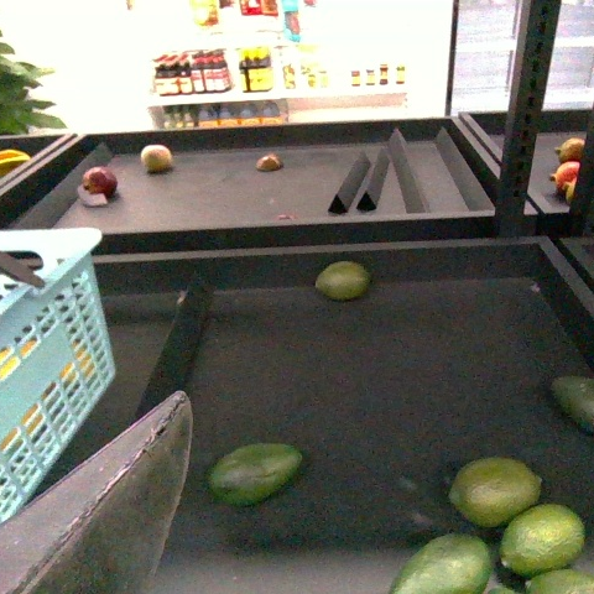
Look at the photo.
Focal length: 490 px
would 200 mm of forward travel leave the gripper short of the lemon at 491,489 Yes
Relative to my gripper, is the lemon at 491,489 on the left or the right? Right
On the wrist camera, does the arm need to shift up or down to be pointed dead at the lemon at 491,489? Down
